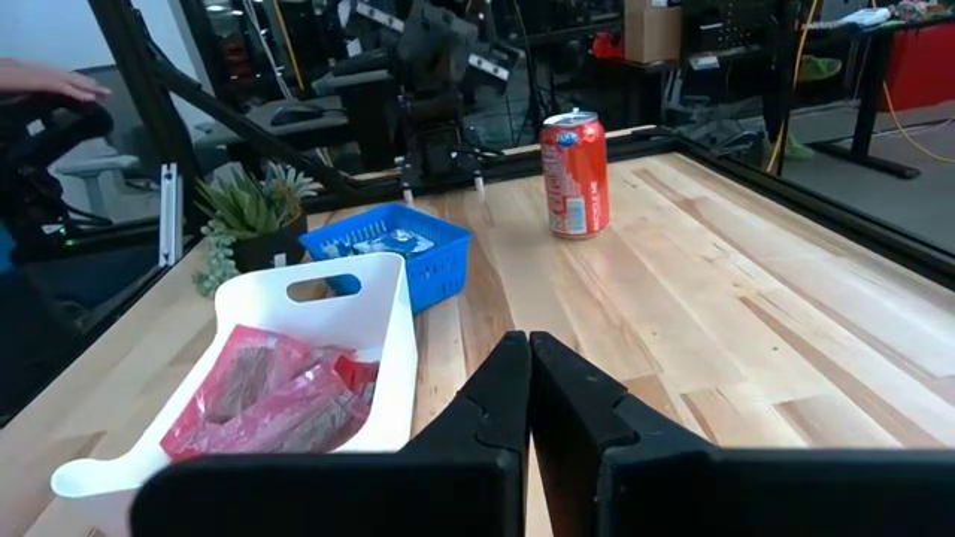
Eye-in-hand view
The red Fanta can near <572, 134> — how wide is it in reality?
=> Around 6.4 cm
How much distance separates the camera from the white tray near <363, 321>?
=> Around 41.6 cm
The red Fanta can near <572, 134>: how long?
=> Around 12.8 cm
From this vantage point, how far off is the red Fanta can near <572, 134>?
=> Around 46.9 cm
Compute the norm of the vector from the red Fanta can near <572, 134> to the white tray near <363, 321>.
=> Around 26.3 cm
